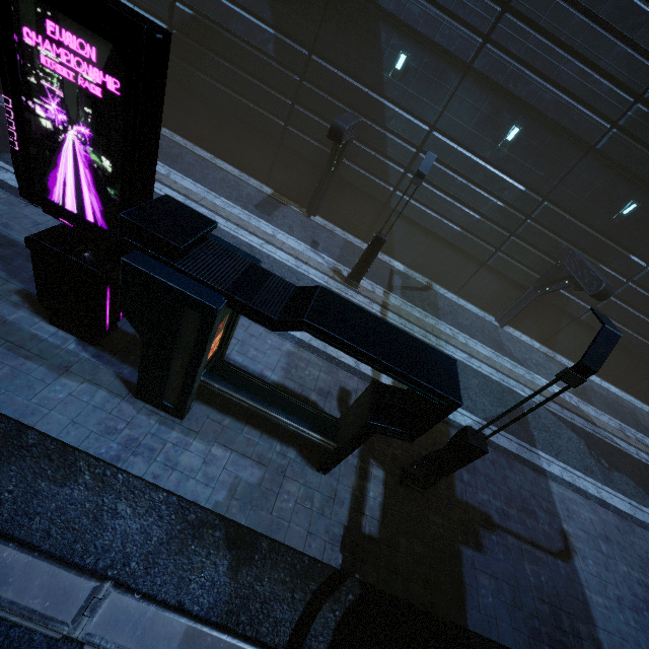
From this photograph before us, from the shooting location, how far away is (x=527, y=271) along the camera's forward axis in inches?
650

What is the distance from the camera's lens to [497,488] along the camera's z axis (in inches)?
378

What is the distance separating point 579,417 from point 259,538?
51.1ft

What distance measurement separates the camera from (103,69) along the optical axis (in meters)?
4.08

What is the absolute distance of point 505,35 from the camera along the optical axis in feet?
38.9

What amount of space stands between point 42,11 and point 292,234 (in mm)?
11052

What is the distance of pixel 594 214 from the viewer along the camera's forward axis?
48.0 feet

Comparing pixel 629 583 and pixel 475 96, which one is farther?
pixel 475 96

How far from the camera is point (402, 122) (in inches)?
555

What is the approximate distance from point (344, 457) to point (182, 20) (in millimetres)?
18352

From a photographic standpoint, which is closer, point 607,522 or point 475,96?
point 607,522

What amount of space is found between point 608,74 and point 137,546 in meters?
20.0

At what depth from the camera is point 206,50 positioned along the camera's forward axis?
1425cm

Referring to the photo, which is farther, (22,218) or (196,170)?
(196,170)

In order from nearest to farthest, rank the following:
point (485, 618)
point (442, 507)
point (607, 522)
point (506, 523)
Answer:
point (485, 618)
point (442, 507)
point (506, 523)
point (607, 522)

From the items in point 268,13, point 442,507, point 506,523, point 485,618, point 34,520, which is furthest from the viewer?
point 268,13

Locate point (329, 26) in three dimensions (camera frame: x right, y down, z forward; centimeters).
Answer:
(18, -1191, 1298)

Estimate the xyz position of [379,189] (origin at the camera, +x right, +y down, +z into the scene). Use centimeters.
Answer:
(270, -661, 1585)

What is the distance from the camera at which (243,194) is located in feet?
50.5

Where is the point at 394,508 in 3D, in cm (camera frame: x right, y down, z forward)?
(168, 438, 771)

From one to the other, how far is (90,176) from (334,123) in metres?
9.07

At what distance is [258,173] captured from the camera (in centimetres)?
1697

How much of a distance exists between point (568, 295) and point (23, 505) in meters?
21.5
